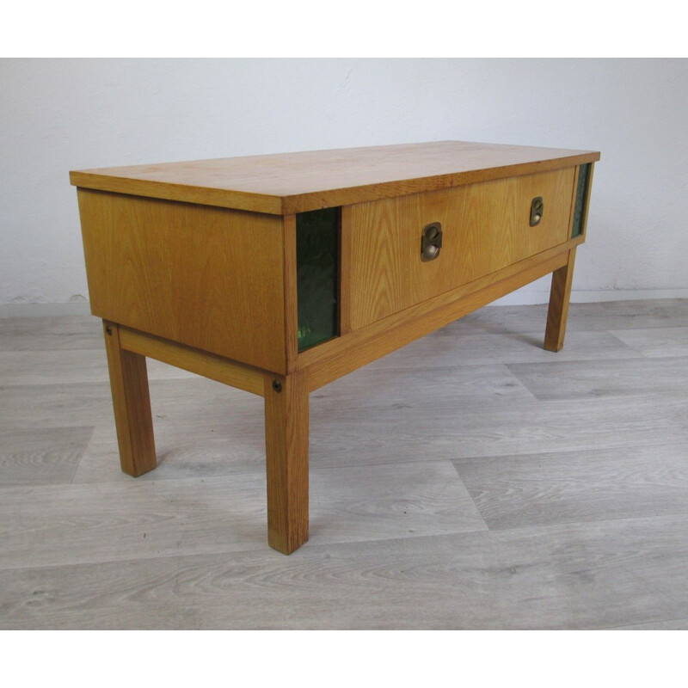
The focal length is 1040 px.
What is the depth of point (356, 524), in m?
1.714
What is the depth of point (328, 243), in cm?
151.2
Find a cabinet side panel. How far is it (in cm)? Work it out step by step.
Location: (188, 273)
Endpoints: (82, 224), (283, 318)
Apparent size = √((283 - 82)² + (318 - 224)²) = 222 px
Physical size ≈ 33.3 cm
Depth = focal length × physical size / apparent size = 1040 × 33.3 / 222 = 156.0 cm
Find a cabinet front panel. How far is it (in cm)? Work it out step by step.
Location: (464, 239)
Endpoints: (347, 280), (573, 193)
Apparent size = √((573 - 347)² + (280 - 193)²) = 242 px
Physical size ≈ 41.3 cm
Depth = focal length × physical size / apparent size = 1040 × 41.3 / 242 = 177.5 cm
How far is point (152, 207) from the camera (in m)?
1.555
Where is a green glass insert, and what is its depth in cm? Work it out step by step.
Location: (316, 274)
Endpoints: (313, 345), (318, 211)
Apparent size = √((318 - 313)² + (345 - 211)²) = 134 px
Physical size ≈ 19.6 cm
Depth = focal length × physical size / apparent size = 1040 × 19.6 / 134 = 152.1 cm
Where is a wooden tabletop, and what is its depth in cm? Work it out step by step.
Location: (328, 175)
Endpoints: (74, 184), (598, 158)
Apparent size = √((598 - 74)² + (184 - 158)²) = 525 px
Physical size ≈ 84.1 cm
Depth = focal length × physical size / apparent size = 1040 × 84.1 / 525 = 166.6 cm
